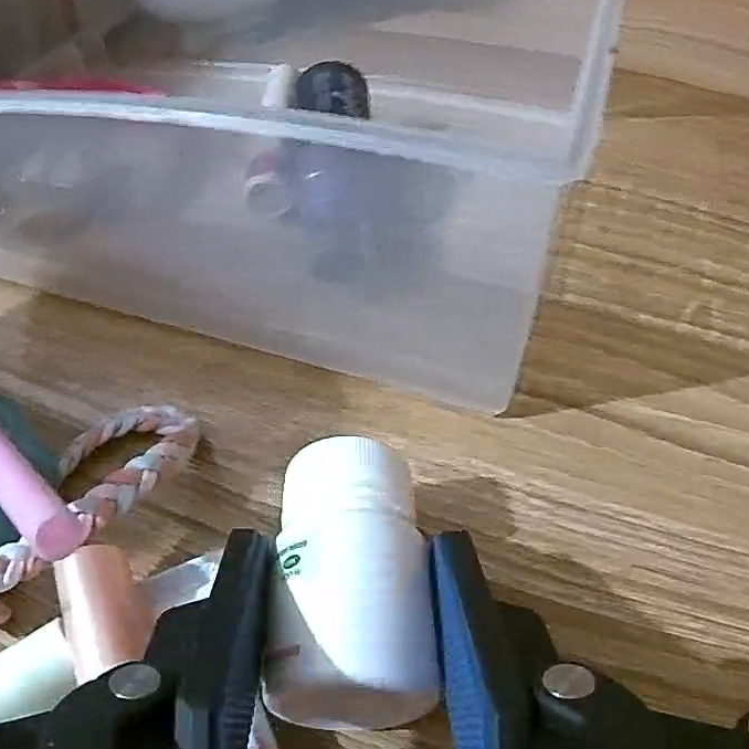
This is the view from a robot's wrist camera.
- Checking: how far is the white pill bottle from my camera right now (mm)? Number only.
= 99
- How much jaw opening does the white pill bottle require (mm)? Number only.
= 25
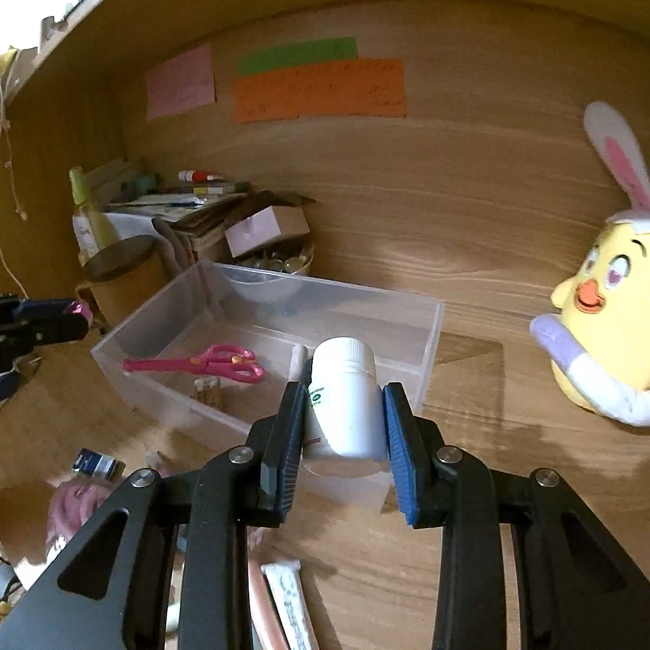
- Checking: how far is the yellow chick plush near (619, 327) from my camera right now (mm)? Number only.
= 174
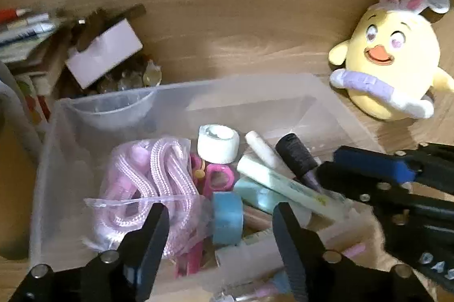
- Checking: how far is the yellow plush chick near (392, 53) from my camera right now (mm)? Number only.
= 260
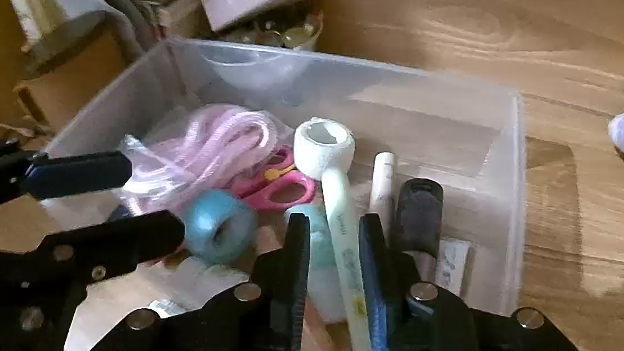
- Checking: how far is the white roll near (322, 143) from my camera right now (mm)? Number only.
= 212
